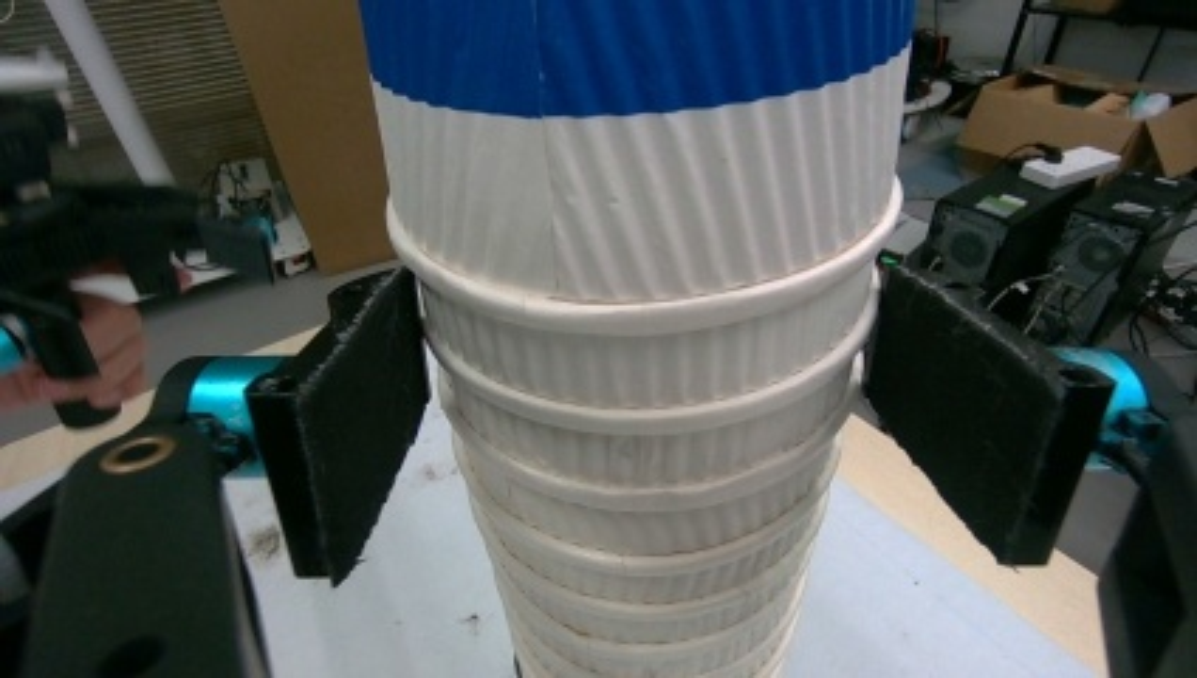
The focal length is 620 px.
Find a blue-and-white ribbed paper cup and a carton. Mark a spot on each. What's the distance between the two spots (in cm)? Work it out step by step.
Blue-and-white ribbed paper cup: pixel (642, 145), depth ~ 5.7 cm
Carton: pixel (1057, 105), depth ~ 194.6 cm
Gap in the image plane ~ 163.2 cm
Depth gap = 194.6 - 5.7 = 188.9 cm
Total distance = sqrt(gap in the image plane**2 + depth gap**2) = sqrt(163.2**2 + 188.9**2) = 249.6 cm
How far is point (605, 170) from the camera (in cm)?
5.8
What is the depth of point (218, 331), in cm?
172.9
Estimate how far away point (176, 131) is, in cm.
204.9
